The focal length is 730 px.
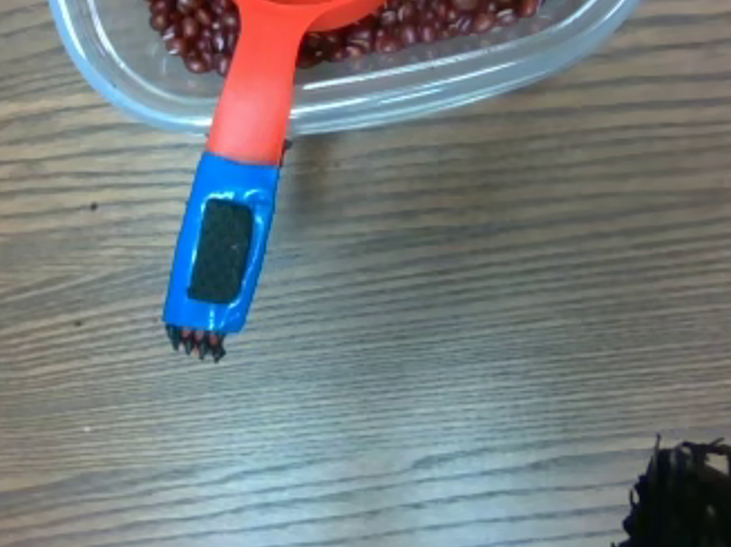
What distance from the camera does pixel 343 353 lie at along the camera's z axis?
0.958 ft

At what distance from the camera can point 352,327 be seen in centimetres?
28.8

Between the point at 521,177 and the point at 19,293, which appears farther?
the point at 19,293

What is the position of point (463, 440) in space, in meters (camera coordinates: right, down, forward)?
(0.038, 0.066, 0.301)

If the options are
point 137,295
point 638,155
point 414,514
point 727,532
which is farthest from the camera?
point 414,514

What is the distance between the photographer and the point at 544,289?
0.279 meters

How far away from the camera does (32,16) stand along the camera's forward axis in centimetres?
25.5

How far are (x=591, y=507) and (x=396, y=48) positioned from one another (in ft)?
0.656

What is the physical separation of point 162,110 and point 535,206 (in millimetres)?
142

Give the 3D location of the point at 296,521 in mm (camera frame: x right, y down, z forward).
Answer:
(-31, 106, 318)

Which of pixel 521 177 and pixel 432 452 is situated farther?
pixel 432 452

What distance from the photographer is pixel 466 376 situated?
29.2 centimetres

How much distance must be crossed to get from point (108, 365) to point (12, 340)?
0.043m

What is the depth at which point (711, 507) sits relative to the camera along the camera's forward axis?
0.086m

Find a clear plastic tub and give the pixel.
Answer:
(97, 45)

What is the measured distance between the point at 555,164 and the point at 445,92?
0.088 metres

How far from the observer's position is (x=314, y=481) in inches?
12.24

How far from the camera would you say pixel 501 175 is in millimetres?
267
